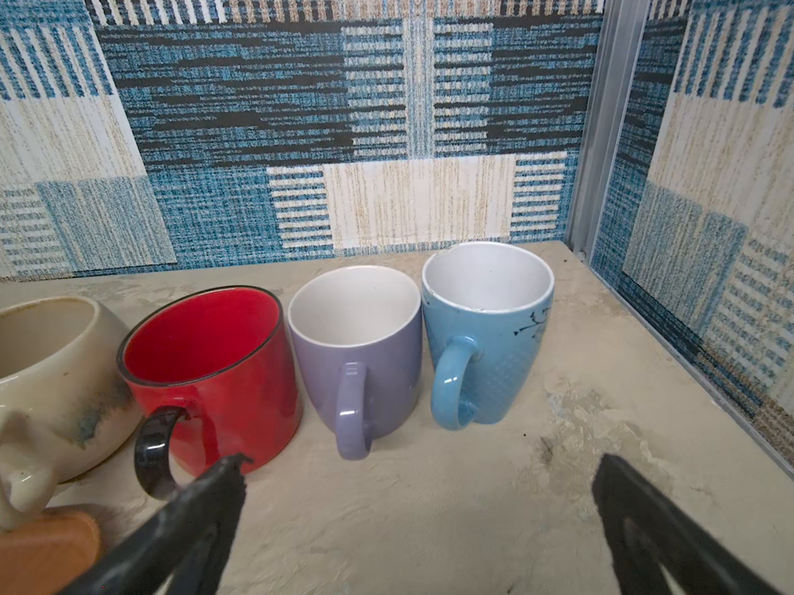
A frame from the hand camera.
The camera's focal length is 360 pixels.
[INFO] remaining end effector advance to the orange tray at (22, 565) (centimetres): 4.5
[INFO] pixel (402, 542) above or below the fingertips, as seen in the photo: below
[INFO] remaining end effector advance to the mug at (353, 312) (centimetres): 16.9
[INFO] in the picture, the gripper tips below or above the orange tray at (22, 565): above
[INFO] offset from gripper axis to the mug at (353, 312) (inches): left: 1.9, down: 2.3
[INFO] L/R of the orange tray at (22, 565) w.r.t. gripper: left
